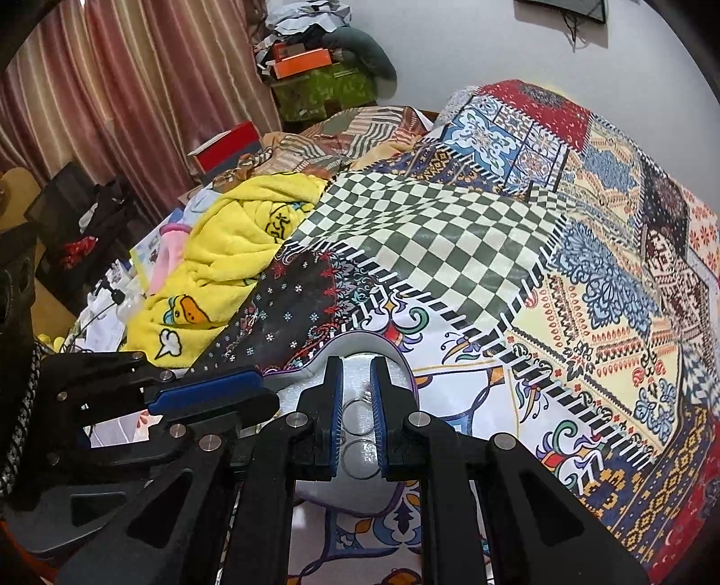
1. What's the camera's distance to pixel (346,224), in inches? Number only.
10.8
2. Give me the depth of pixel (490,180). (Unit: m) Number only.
0.344
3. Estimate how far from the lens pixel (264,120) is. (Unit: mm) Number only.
1365
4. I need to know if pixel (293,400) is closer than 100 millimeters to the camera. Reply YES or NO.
NO
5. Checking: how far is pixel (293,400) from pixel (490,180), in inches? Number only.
15.1
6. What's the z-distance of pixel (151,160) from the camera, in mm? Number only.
1087
